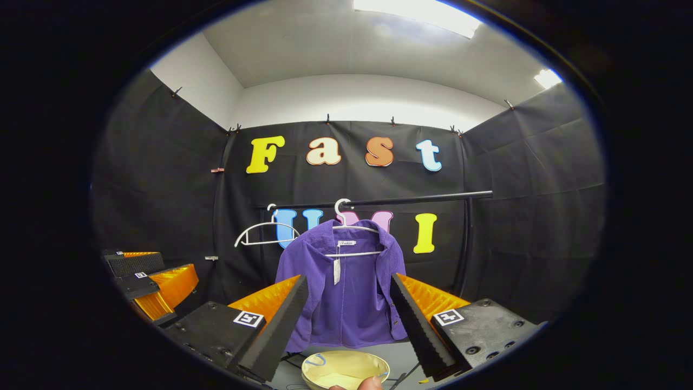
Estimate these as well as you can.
Q: Does point (436, 126) appear deeper in the image than point (388, 83)? Yes or no?
A: No
Q: What's the straight distance from point (278, 165) over to point (234, 187)? Answer in inches. Round it.
A: 14 inches
Q: At what distance from the camera does point (258, 276) appear? Answer in inches. Round it.
A: 39 inches
Q: Tell me the distance between the camera and point (412, 314). Answer in inches. Round it.
A: 3 inches
Q: How far from the camera would you say point (278, 165) is? Answer in inches. Round it.
A: 42 inches
